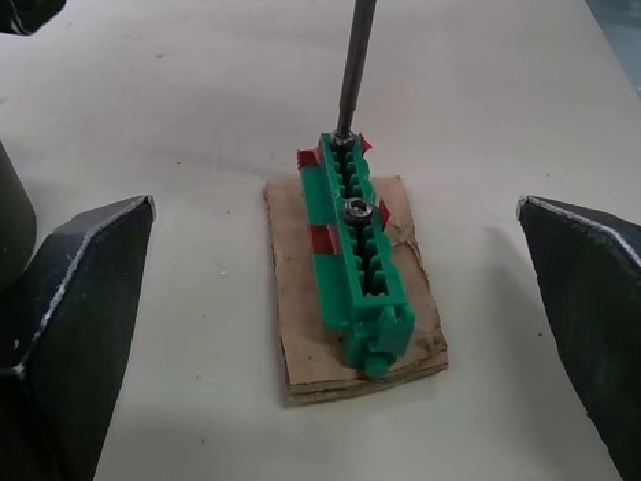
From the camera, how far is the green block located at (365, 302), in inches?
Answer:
about 3.4 inches
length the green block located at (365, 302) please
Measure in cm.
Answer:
about 4.4 centimeters
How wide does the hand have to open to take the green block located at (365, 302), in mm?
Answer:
about 14 millimeters
